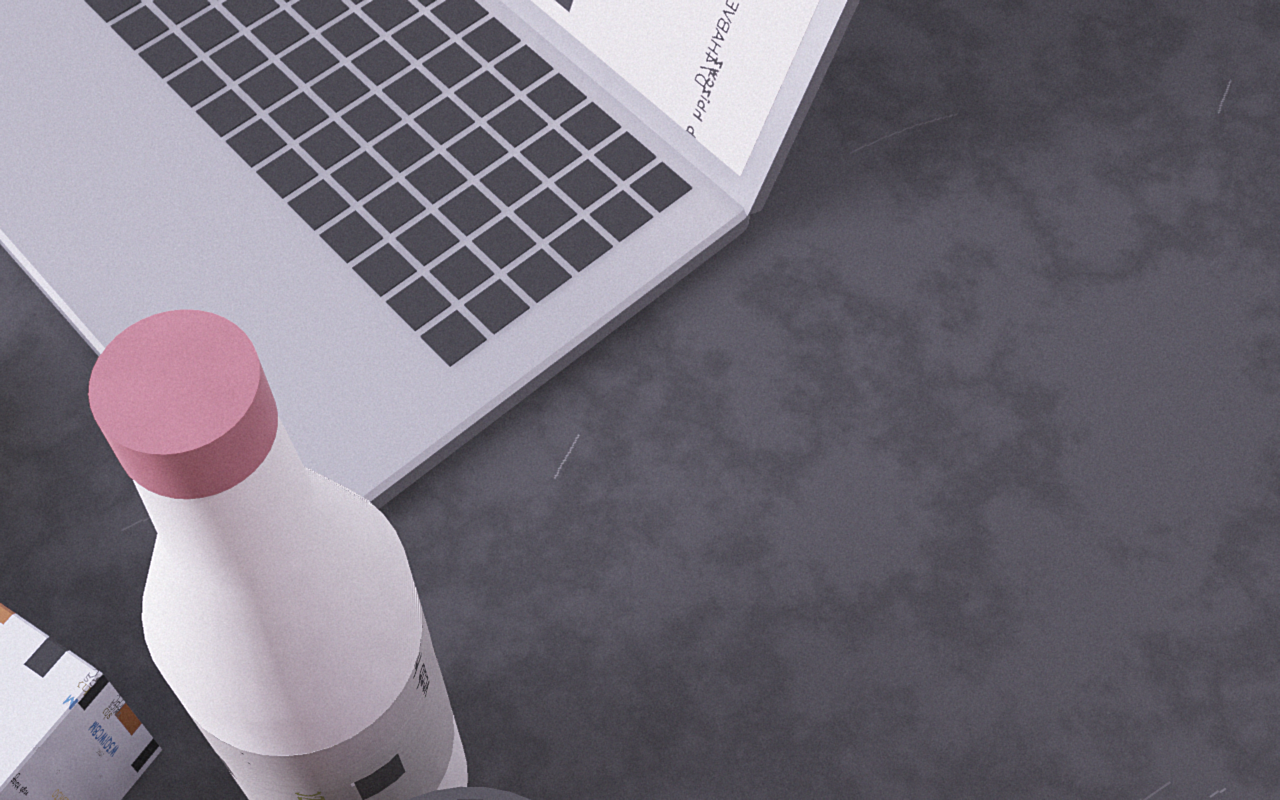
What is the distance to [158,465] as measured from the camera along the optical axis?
0.941 ft

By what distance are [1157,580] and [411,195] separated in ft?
0.934

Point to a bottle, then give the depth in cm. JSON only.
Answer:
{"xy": [270, 579], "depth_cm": 33.0}

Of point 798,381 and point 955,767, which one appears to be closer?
point 955,767

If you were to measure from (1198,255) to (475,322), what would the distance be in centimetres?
25.8

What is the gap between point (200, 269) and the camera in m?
0.570

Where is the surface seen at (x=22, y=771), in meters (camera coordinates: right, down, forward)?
(-0.161, 0.097, 0.428)

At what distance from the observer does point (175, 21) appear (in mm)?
627

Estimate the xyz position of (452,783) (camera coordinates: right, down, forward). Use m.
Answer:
(-0.053, 0.108, 0.463)

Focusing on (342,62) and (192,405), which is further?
(342,62)

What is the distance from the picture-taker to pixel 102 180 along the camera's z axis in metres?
0.590

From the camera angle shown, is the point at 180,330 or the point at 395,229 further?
the point at 395,229

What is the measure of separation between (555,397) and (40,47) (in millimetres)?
247

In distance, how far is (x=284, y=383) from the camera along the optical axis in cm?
54.6

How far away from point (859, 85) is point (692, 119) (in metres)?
0.080

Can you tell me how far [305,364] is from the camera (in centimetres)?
55.0

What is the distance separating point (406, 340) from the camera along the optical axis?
555mm

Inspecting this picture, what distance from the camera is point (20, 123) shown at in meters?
0.603
